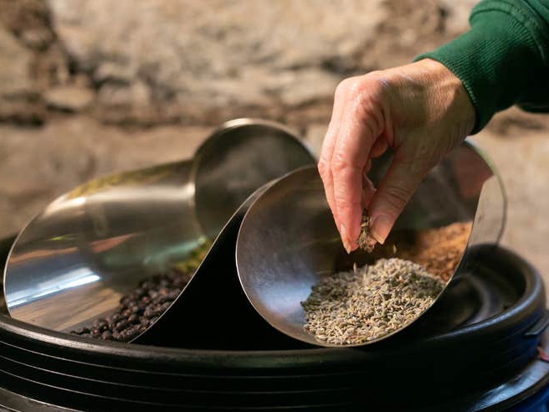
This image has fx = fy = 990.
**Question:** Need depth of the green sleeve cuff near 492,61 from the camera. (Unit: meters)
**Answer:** Depth: 0.647 meters.

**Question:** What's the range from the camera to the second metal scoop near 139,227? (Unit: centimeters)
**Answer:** Close to 76.2 centimeters.

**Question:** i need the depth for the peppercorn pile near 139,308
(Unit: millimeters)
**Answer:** Depth: 663 millimeters.

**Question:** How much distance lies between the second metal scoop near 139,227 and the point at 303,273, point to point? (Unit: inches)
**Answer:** Estimated: 6.5 inches.

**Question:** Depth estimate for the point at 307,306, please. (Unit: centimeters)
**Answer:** The depth is 63.1 centimeters.

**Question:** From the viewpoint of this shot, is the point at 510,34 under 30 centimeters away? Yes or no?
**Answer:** No.

